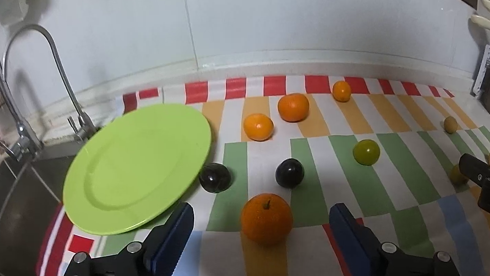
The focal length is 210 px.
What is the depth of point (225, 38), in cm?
31.0
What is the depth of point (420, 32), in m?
0.288
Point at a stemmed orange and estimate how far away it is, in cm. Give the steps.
Pixel: (266, 218)
Edge pixels: (243, 207), (290, 231)
Size in the image = sqrt((290 - 243)^2 + (231 - 207)^2) = 53 px
True size: about 3.9 cm
Depth = focal length * true size / size in the image = 210 * 3.9 / 53 = 15.5 cm
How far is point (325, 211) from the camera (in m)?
0.176
